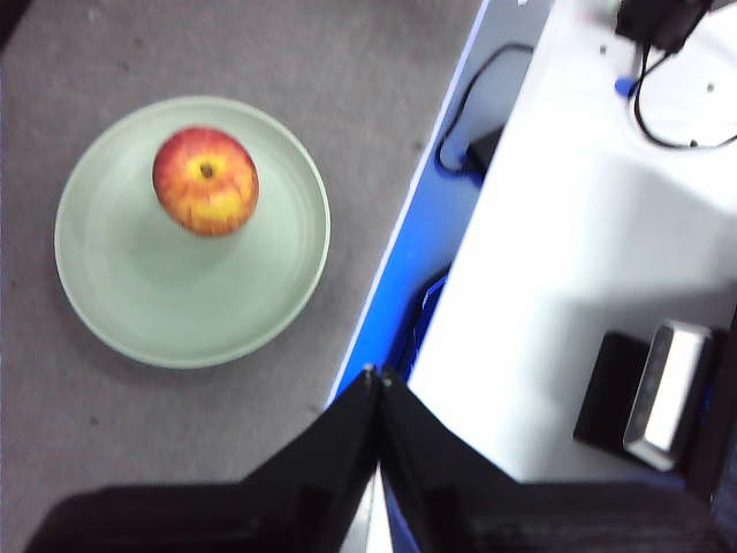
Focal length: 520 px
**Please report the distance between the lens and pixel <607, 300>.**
40.5 centimetres

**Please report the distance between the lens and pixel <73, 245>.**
39.0 centimetres

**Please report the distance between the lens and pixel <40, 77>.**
43.6 centimetres

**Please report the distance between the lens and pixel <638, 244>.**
41.2 centimetres

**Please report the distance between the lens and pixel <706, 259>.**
41.1 centimetres

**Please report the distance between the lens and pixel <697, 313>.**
40.5 centimetres

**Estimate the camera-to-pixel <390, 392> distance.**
11.3 centimetres

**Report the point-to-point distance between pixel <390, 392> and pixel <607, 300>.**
34.1 centimetres

